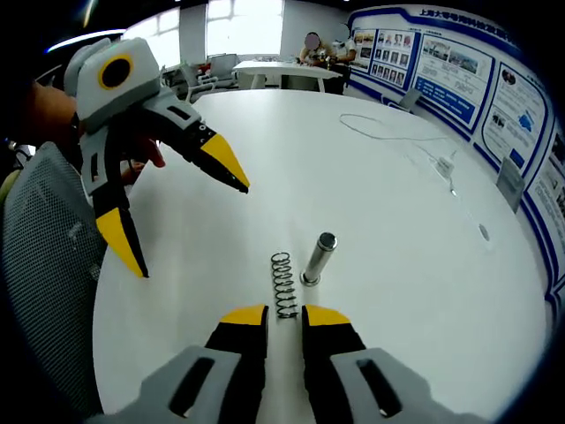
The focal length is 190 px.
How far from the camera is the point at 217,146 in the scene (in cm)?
12.0

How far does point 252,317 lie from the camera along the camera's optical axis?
8.7 cm

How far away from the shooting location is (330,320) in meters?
0.081

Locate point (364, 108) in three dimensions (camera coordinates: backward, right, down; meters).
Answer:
(-0.526, 0.273, -0.384)

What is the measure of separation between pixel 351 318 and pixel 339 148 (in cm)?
26.2

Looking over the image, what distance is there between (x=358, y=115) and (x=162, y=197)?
1.718 ft

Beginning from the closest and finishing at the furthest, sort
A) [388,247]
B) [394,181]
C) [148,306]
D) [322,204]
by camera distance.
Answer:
[148,306] → [388,247] → [322,204] → [394,181]

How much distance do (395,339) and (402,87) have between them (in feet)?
10.315

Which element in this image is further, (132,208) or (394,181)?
(394,181)

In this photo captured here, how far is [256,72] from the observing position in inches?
58.00

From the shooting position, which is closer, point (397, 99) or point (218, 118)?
point (218, 118)

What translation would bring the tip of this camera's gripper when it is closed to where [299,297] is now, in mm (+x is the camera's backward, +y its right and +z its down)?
(-13, 7, 1)

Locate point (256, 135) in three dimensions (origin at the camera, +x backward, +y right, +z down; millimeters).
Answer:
(-300, -51, -144)

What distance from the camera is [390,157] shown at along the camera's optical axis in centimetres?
30.1

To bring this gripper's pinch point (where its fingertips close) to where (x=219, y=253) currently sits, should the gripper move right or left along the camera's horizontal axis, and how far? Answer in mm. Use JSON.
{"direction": "left", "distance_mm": 63}

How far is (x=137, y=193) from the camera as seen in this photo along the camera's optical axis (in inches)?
7.70

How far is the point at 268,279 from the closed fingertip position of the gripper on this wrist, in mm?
30

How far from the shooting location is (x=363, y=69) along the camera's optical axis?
8.349ft

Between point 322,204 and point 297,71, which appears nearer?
point 322,204

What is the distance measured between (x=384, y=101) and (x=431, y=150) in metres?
2.389

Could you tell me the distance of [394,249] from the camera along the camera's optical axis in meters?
0.172

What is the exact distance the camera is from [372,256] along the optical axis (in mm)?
166

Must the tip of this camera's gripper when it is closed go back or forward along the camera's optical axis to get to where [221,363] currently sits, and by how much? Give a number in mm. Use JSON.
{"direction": "back", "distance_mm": 79}

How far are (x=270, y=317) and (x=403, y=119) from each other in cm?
77.4

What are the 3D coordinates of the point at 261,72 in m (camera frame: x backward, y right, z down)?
(-1.483, -0.250, -1.503)

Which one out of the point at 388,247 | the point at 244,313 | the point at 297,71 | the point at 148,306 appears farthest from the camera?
the point at 297,71

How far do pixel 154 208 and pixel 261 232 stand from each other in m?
0.138
